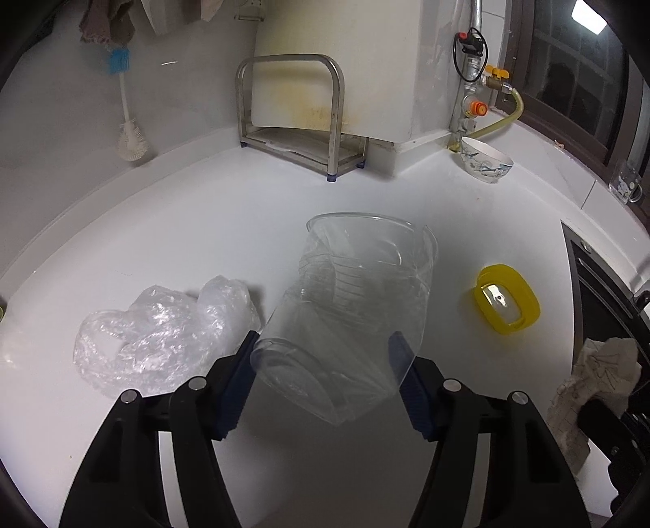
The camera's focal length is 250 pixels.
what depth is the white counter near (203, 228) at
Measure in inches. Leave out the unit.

9.5

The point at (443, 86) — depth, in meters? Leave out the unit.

0.333

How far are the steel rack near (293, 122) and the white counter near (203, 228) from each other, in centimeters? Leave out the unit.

19.5

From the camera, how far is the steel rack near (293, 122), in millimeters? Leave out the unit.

304

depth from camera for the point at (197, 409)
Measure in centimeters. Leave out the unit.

6.0

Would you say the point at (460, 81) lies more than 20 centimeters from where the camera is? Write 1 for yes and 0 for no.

1

